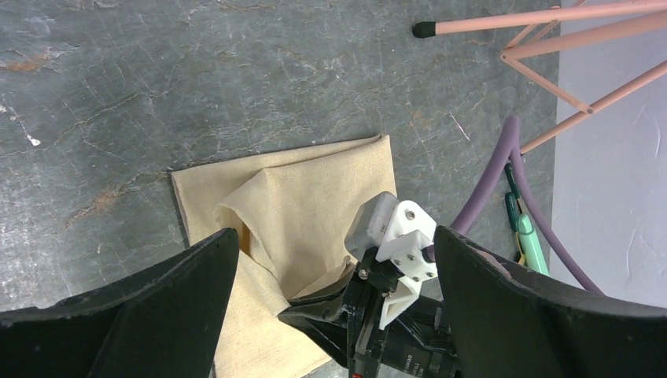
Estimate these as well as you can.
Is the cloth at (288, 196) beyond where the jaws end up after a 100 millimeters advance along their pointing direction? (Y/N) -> Y
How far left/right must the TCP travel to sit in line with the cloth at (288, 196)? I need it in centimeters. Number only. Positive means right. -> -5
